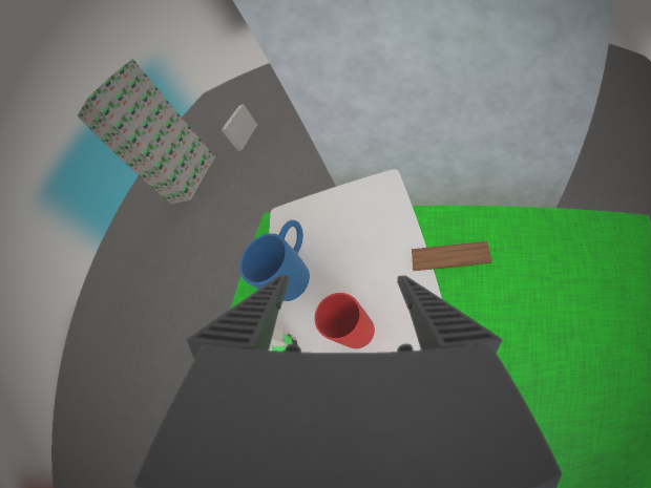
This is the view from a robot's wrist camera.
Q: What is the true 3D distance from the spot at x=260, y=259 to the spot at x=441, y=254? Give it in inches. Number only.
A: 10.3
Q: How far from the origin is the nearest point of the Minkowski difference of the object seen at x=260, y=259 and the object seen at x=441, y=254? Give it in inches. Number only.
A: 6.0
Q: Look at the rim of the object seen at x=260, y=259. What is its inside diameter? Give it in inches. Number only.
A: 2.8
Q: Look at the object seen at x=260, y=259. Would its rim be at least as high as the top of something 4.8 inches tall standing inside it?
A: no
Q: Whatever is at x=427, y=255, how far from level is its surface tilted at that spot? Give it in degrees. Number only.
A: 0
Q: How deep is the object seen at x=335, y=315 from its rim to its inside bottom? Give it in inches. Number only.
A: 2.9
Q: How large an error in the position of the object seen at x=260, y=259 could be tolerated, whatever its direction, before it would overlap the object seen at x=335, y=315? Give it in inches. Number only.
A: 2.9
